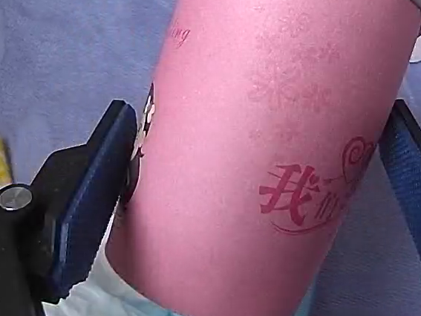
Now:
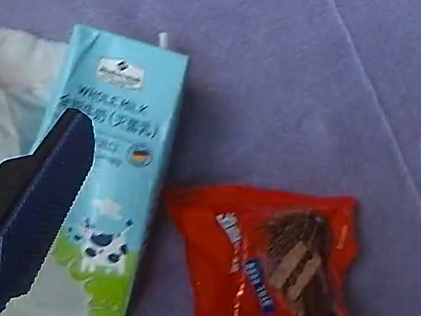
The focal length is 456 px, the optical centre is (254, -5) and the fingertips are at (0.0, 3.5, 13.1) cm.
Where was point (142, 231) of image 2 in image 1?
out of view
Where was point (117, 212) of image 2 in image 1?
out of view
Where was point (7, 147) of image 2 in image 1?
out of view
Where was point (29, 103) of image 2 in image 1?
[147, 305]
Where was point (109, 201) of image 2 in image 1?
out of view
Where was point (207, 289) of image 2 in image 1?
out of view
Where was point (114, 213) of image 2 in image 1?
out of view
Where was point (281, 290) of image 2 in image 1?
out of view
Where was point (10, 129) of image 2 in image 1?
out of view
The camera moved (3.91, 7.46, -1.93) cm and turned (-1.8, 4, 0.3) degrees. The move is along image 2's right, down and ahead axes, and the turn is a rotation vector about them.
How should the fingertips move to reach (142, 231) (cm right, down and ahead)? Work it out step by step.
In image 1: out of view, so can't triangulate
Estimated depth ≈ 13.9 cm
Right of the camera ≈ -3.8 cm
Down from the camera ≈ 8.1 cm
From the fingertips = (right, down, depth) - fingertips = (-3.8, 8.1, 13.9) - (0.0, 3.5, 13.1) = (-3.8, 4.6, 0.8) cm
Would closing now pinch that exact spot? no
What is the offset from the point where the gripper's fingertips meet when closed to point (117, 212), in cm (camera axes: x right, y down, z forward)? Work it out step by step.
In image 1: out of view, so can't triangulate
Estimated depth ≈ 14.1 cm
Right of the camera ≈ -4.8 cm
Down from the camera ≈ 7.5 cm
From the fingertips = (right, down, depth) - fingertips = (-4.8, 7.5, 14.1) - (0.0, 3.5, 13.1) = (-4.8, 4.0, 1.0) cm
Would closing now pinch that exact spot? no
